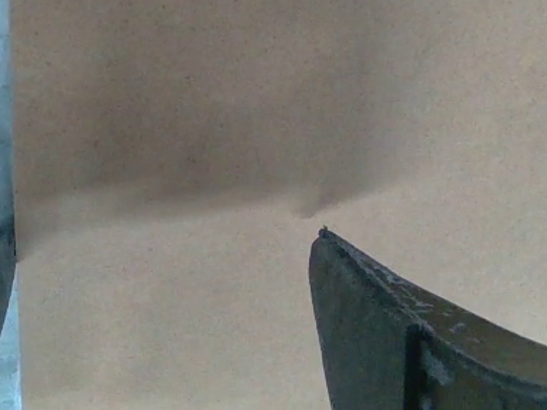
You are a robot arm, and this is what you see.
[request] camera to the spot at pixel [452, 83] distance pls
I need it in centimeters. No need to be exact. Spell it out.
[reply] Fifteen centimetres.
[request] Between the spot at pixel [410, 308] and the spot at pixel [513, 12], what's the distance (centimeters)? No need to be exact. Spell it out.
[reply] Nine centimetres.
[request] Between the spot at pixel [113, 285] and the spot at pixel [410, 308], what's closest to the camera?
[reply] The spot at pixel [410, 308].
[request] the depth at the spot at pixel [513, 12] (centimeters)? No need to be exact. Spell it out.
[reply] Fifteen centimetres.
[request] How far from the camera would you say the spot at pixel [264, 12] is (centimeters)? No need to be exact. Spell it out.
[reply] Thirteen centimetres.
